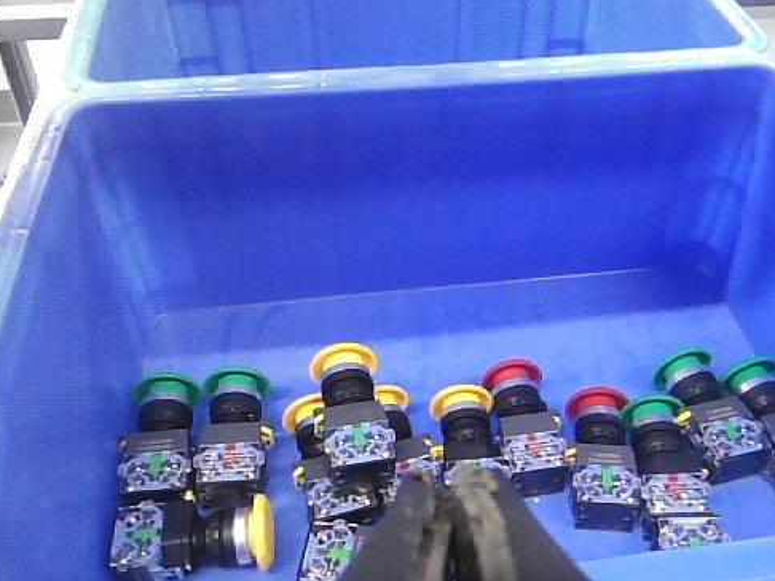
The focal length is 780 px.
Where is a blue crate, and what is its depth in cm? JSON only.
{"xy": [126, 37], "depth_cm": 55.1}
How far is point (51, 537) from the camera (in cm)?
32.9
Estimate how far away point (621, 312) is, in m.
0.547
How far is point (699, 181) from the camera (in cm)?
52.6
